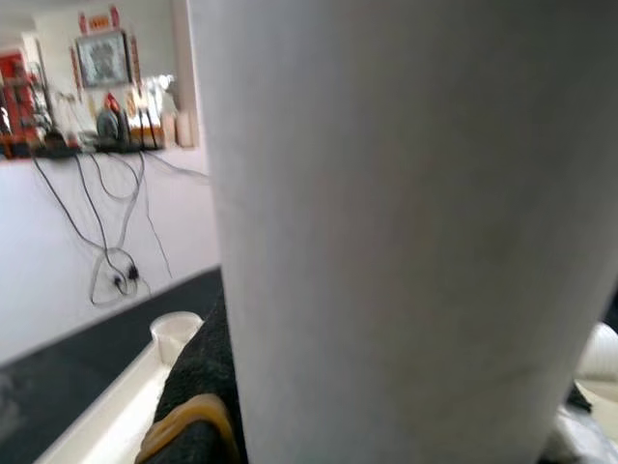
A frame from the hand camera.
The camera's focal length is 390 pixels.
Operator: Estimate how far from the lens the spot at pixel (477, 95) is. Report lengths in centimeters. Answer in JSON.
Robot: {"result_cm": 4.1}
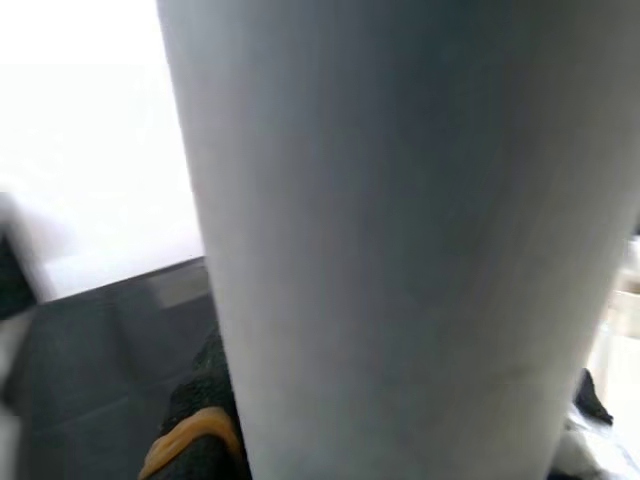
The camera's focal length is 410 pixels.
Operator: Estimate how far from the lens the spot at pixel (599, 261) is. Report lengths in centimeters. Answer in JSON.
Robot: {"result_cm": 5.0}
